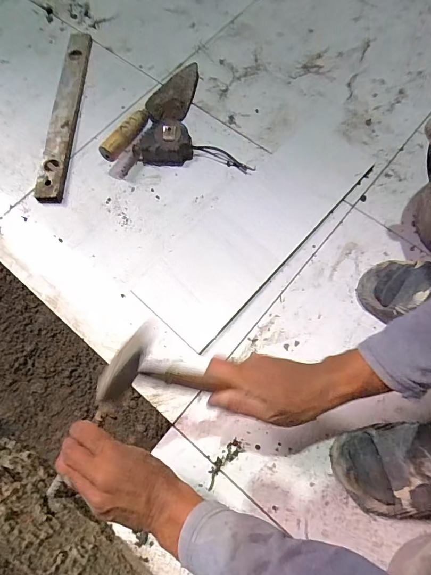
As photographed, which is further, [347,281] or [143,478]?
[347,281]

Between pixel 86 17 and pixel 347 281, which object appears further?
pixel 86 17

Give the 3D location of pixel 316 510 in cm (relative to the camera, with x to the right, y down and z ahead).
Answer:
(14.2, 31.5, 50.0)

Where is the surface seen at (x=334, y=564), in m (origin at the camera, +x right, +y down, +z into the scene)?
(0.100, 0.233, 0.298)

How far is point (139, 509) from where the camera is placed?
37.3 cm

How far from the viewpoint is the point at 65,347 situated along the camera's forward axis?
595 mm

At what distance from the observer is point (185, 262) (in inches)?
25.06

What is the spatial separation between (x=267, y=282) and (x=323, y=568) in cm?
40.2

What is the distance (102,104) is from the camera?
810 mm

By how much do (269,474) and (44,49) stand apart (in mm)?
1040

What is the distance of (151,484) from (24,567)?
0.134m

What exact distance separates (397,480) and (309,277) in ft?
1.059

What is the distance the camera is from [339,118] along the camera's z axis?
0.739 metres

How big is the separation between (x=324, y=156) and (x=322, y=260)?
0.222 m

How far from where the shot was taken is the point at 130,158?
28.46 inches

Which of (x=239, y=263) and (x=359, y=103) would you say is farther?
(x=359, y=103)

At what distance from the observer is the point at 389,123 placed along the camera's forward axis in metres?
0.744

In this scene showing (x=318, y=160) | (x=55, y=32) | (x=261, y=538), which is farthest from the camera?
(x=55, y=32)

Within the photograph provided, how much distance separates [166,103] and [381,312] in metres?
0.615

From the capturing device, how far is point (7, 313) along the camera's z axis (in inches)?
24.51

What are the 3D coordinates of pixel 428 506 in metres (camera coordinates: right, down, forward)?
(0.272, 0.280, 0.454)

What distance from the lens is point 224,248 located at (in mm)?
644

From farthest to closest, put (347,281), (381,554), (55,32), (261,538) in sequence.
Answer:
(55,32), (347,281), (381,554), (261,538)
